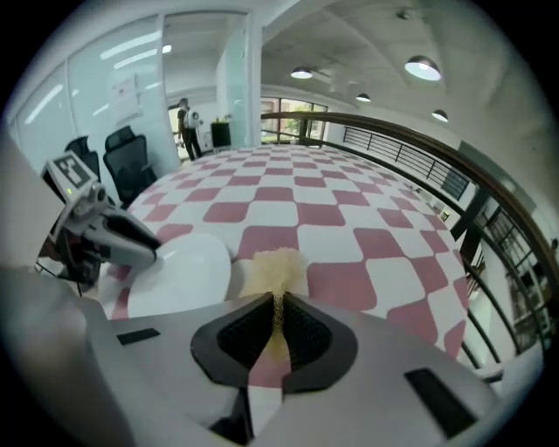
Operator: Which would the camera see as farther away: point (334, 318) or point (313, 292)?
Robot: Point (313, 292)
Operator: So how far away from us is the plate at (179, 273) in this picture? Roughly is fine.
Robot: Approx. 0.14 m
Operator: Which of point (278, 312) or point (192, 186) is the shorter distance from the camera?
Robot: Point (278, 312)
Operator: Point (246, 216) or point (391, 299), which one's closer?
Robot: Point (391, 299)
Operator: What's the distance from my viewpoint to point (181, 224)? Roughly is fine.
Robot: Approx. 0.21 m
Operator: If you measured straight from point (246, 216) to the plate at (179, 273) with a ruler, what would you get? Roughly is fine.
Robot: Approx. 0.14 m
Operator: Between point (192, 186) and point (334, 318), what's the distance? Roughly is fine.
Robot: Approx. 0.42 m
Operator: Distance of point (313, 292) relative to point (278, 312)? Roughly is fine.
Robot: Approx. 0.05 m
